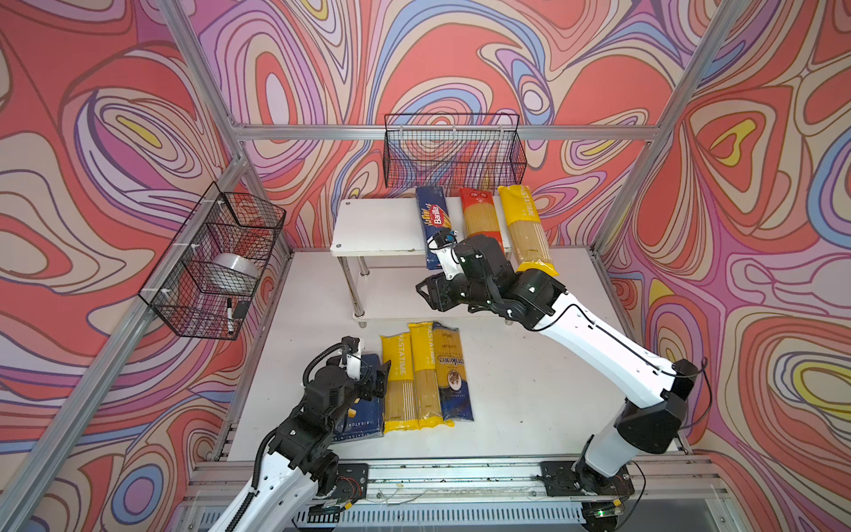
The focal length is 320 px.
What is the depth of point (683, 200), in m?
0.858
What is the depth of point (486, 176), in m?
1.060
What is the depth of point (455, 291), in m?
0.594
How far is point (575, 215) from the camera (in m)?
1.187
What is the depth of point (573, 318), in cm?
46.2
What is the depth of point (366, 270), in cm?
105.8
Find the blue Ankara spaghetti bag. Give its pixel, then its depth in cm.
(455, 404), 83.9 cm
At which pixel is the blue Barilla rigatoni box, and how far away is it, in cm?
(364, 417), 77.7 cm
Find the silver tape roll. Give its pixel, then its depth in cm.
(244, 265), 75.0 cm
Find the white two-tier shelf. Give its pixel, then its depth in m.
(364, 229), 0.788 m
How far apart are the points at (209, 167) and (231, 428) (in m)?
0.679
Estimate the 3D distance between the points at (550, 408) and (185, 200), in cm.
103.4
